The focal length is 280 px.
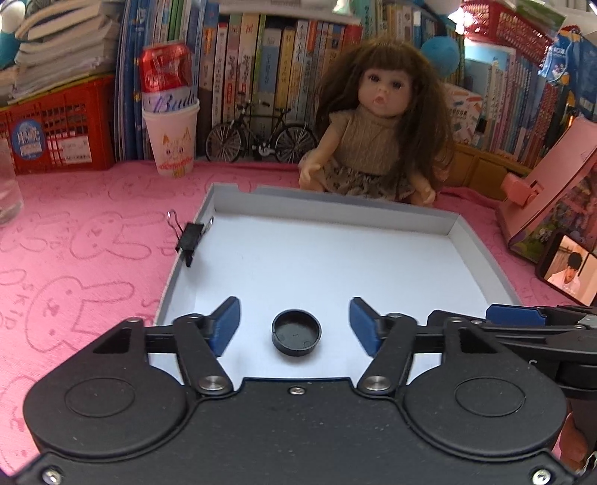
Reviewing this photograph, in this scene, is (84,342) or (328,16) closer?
(84,342)

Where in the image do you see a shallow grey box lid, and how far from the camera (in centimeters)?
(336, 203), 30.0 centimeters

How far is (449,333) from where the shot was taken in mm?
81

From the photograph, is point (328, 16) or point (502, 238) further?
point (502, 238)

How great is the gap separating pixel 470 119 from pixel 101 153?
2.035 ft

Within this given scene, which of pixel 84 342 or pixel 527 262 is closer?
pixel 84 342

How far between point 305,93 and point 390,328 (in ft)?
1.279

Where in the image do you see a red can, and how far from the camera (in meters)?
[166,69], 0.259 meters

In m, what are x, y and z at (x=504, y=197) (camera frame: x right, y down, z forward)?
(0.427, -0.077, 0.452)

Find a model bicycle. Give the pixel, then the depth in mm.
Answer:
(261, 138), 408 mm

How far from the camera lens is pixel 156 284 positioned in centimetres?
20.9

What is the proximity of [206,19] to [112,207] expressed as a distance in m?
0.291

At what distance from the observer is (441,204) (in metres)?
0.413

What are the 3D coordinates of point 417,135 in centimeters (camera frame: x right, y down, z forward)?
(15.2, -12.6, 31.2)

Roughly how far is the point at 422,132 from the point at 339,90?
118 millimetres

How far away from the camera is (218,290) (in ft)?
0.699

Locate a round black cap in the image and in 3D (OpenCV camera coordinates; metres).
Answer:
(296,332), at (0.000, 0.069, 0.188)

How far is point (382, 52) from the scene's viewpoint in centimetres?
26.0

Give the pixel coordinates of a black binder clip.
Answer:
(191,239)

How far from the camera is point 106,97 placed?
307 millimetres

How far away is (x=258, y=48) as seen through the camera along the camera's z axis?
34.7cm

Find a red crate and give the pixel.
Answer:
[56, 127]

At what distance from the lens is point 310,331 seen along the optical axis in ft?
0.619
